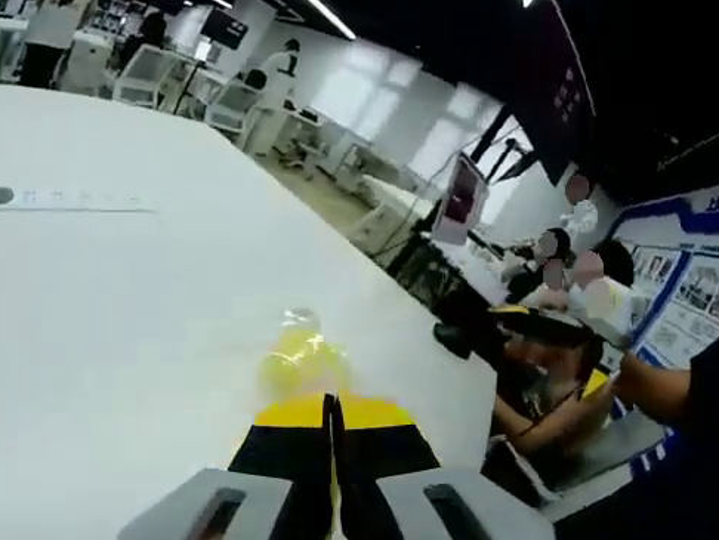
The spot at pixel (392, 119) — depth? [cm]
~447.6 cm
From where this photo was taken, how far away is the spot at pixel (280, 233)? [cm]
~56.8 cm
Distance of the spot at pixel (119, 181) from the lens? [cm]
~36.5 cm
